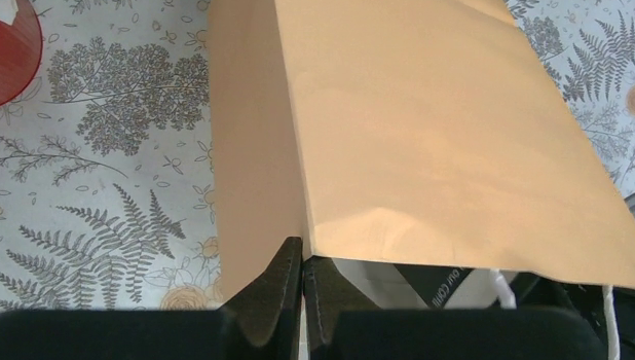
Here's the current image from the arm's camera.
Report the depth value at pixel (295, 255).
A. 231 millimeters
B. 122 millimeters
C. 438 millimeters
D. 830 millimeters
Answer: B
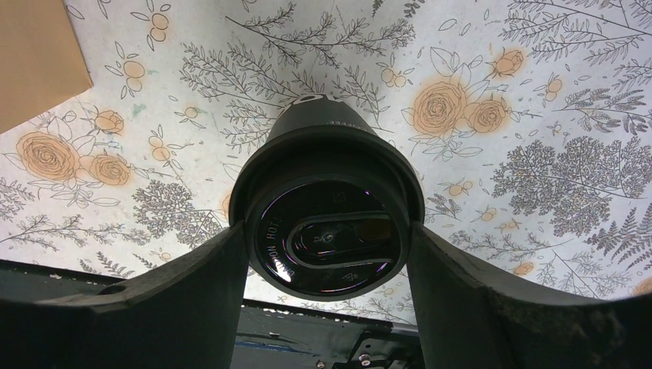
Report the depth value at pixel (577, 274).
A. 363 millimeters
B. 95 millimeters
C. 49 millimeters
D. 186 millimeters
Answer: A
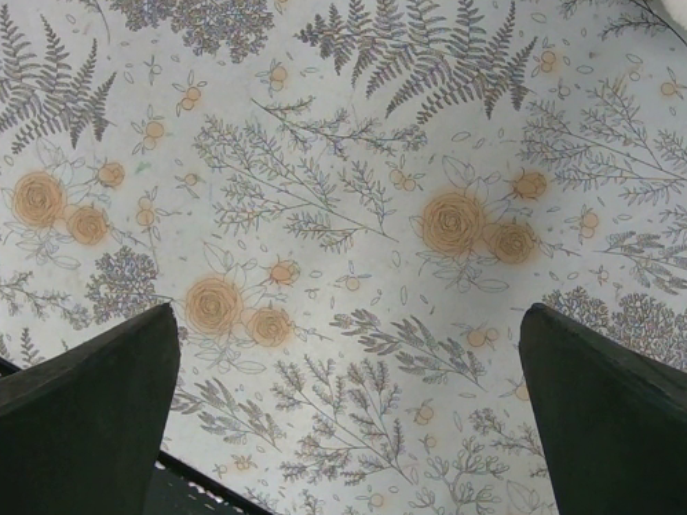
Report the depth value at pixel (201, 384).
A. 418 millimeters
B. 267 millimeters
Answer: A
